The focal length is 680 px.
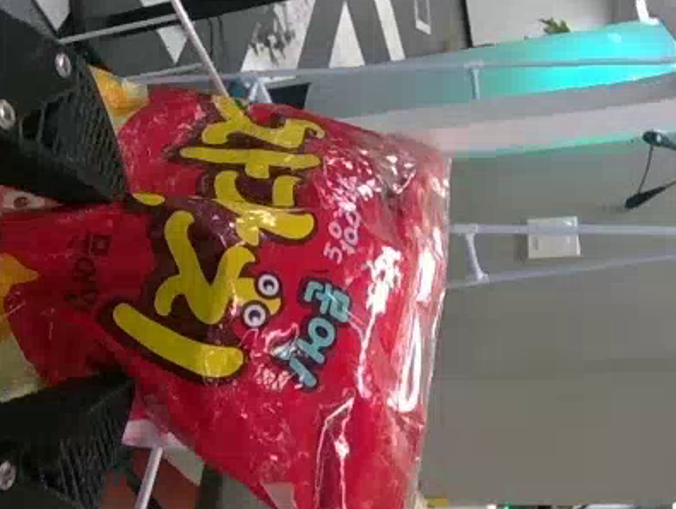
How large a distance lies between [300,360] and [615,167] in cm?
161.3

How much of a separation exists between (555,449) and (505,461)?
5.34 inches

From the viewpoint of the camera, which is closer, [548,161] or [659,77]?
[659,77]

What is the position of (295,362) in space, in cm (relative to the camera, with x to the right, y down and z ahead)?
(-1.0, 2.6, 16.0)

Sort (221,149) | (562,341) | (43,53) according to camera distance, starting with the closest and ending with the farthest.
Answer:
1. (43,53)
2. (221,149)
3. (562,341)

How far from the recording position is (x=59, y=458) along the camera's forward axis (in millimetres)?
128

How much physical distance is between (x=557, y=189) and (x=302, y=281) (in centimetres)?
157.1

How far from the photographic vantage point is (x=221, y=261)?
15.7 centimetres

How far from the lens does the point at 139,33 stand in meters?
2.070

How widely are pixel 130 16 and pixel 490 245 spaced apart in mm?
1208

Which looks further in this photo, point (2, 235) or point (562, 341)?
point (562, 341)

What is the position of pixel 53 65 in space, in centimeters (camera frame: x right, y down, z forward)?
(-6.0, -4.0, 14.7)

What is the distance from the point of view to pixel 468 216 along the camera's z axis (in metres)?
1.700

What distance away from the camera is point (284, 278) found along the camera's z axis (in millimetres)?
164

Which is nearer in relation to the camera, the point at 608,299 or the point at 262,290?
the point at 262,290

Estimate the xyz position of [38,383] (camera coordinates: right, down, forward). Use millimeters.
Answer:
(-73, 32, 166)

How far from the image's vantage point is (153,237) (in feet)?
0.533

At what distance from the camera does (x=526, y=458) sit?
1.636 metres

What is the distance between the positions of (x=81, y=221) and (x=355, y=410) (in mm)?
81

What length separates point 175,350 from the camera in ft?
0.503

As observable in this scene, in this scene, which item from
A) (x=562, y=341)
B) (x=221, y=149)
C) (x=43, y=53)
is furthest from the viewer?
(x=562, y=341)

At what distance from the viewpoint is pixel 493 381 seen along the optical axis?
1415 millimetres
